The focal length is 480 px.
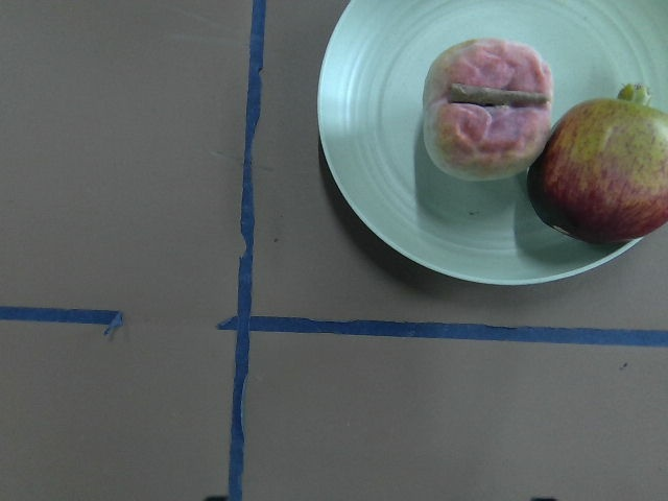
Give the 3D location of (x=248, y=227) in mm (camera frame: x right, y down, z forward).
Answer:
(-61, -15, 340)

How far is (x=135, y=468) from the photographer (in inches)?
13.31

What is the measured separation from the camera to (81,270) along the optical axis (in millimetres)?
354

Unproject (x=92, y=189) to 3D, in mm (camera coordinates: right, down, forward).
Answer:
(-180, -44, 358)

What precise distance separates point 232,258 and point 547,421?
0.23 metres

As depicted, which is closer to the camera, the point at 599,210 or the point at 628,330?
the point at 599,210

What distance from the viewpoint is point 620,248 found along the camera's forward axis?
10.92 inches

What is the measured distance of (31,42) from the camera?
0.38m

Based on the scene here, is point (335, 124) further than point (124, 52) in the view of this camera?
No

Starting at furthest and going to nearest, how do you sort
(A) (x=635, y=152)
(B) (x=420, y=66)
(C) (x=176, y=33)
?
(C) (x=176, y=33), (B) (x=420, y=66), (A) (x=635, y=152)

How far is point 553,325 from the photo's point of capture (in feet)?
1.01

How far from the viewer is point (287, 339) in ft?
1.08

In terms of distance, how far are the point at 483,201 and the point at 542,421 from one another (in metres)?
0.14

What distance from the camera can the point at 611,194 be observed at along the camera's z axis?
241mm

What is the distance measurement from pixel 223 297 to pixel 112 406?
113 mm

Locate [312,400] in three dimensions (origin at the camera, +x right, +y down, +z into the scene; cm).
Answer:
(-1.5, 10.2, 32.5)

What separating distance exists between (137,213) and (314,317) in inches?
5.94

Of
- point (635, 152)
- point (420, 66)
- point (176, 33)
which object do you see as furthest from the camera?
point (176, 33)

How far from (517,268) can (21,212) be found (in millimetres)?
358

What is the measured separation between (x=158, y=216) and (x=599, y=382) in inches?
12.46

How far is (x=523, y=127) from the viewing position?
0.835 ft

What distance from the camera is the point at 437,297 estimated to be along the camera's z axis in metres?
0.32

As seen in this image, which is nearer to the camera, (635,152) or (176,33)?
(635,152)
